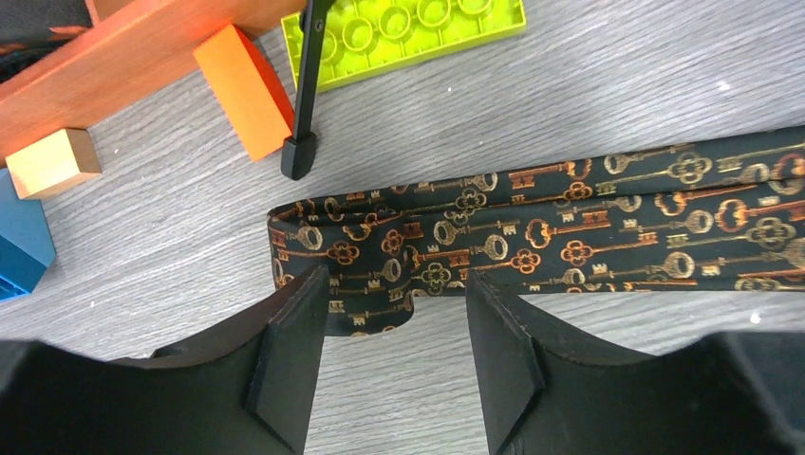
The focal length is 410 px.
**Are the fingertips left or right of the orange block at (241, 76) from this viewpoint?**
right

**Given that the lime Lego plate at (386, 35) won't move, must the orange block at (241, 76) go left or right to reach it?**
right

**Say the robot moves its gripper 3cm forward in the direction it's pointing. Would the fingertips end up past where they'd be level with the lime Lego plate at (386, 35)? Return a boolean.**
False

